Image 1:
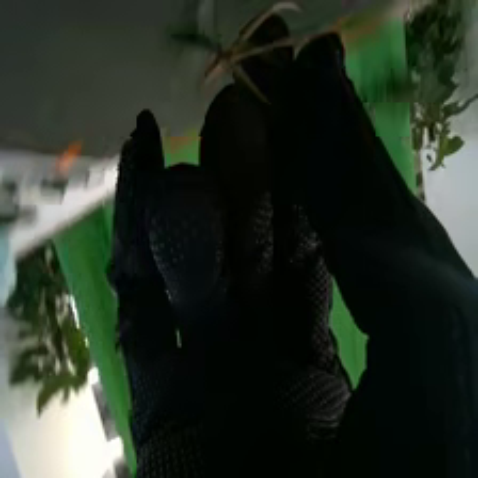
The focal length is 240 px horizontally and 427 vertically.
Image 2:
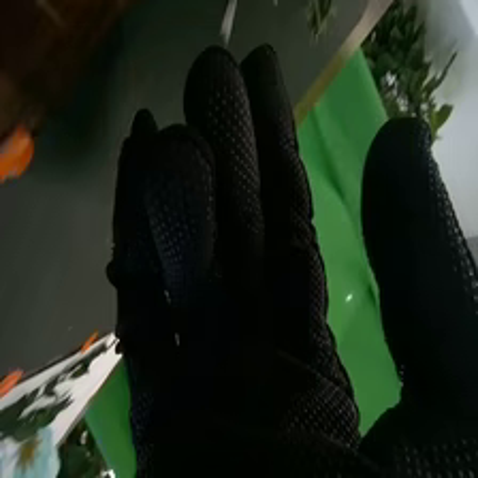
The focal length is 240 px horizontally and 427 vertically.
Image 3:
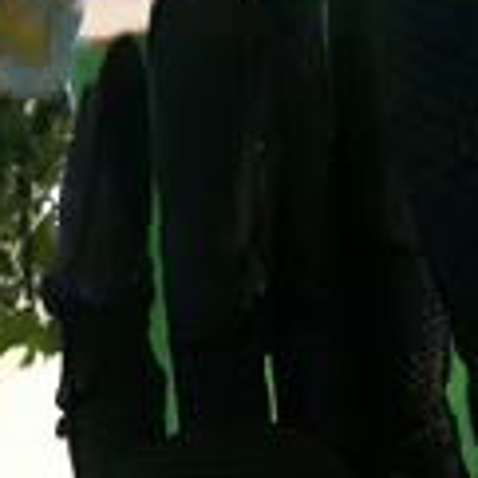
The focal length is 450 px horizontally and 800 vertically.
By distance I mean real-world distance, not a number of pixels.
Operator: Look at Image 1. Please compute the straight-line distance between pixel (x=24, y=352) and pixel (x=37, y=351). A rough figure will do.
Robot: About 0.1 meters.
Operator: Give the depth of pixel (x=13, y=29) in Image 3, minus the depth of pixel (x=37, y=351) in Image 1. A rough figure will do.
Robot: -2.0 meters.
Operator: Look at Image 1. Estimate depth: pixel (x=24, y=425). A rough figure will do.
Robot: About 2.2 meters.
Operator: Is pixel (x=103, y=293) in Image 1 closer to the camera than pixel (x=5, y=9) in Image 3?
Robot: No.
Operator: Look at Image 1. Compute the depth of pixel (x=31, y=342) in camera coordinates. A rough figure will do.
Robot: About 2.2 meters.
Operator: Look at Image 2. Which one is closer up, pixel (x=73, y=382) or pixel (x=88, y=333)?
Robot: Pixel (x=88, y=333).
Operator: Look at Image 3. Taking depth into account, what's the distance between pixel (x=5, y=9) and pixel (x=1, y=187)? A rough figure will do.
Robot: About 2.5 meters.
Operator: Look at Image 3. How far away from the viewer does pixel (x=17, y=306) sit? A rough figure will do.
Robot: About 2.5 meters.
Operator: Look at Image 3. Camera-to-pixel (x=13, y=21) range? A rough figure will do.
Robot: About 0.2 meters.
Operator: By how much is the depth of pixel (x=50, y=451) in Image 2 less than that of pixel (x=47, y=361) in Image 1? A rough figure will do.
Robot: 1.9 meters.
